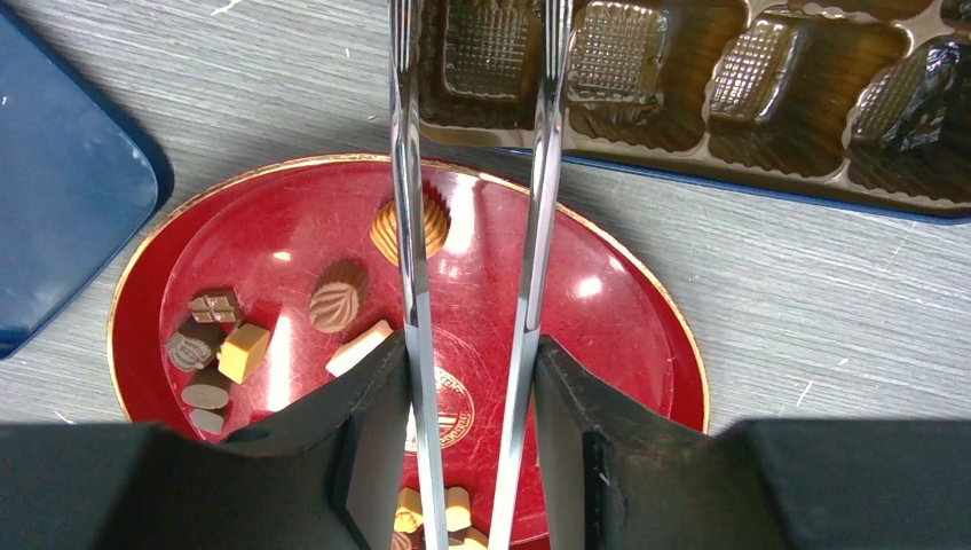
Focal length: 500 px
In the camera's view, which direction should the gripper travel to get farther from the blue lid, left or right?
right
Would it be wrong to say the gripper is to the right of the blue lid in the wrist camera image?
no
